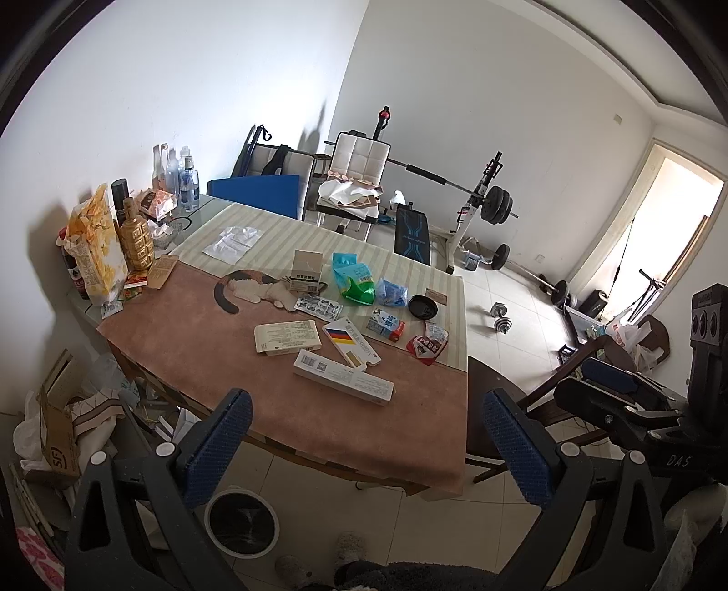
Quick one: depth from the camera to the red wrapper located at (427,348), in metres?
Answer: About 0.668 m.
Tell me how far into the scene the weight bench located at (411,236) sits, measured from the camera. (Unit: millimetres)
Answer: That's 2197 mm.
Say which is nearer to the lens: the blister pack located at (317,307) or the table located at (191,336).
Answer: The table, by the look of it.
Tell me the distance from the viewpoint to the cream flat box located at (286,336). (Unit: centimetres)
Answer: Its depth is about 59.9 cm.
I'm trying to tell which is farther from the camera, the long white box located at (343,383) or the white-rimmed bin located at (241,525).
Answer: Probably the white-rimmed bin.
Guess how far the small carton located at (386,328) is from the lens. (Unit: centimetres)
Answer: Maybe 67.5 cm.
